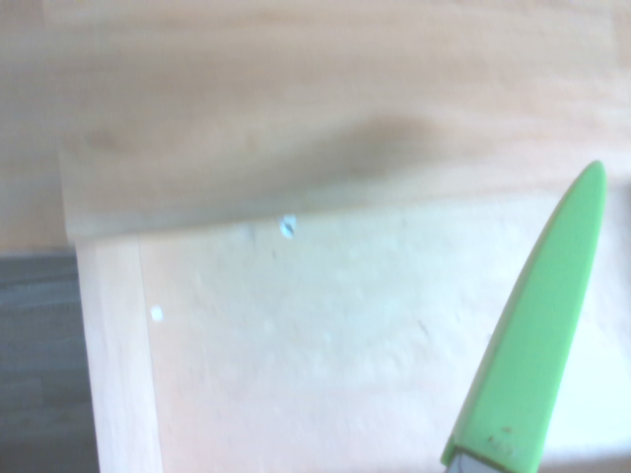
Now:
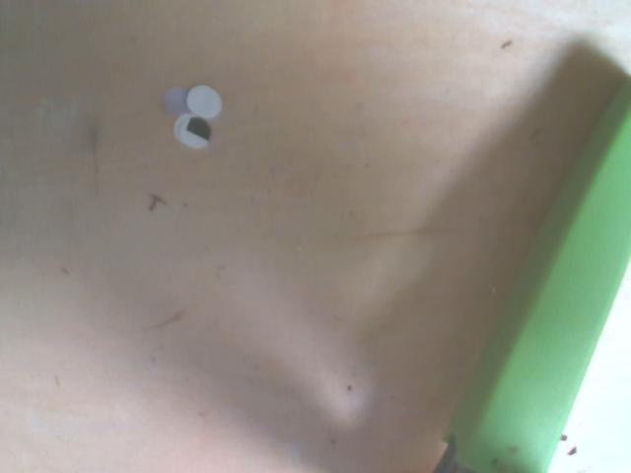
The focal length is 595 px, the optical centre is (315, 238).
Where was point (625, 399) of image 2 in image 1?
[442, 309]
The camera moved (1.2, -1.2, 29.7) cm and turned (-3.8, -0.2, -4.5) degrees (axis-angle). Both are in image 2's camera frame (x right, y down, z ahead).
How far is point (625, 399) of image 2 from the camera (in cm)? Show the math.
Same point in image 1: (442, 309)
Lens distortion: small
Corrected for the turn = (442, 309) rotated by (3.8, 0.2, 4.5) degrees = (439, 279)
Disparity in x = 439 - 625 = -186 px
Pixels from centre = 439 - 315 = 124 px
Depth = (focal length · move right - pixels from centre · move ahead) / disparity = (595 · 1.2 - 124 · 29.7) / (-186) = (714 - 3682.8) / (-186) = -2968.8 / (-186) = 16.0 cm
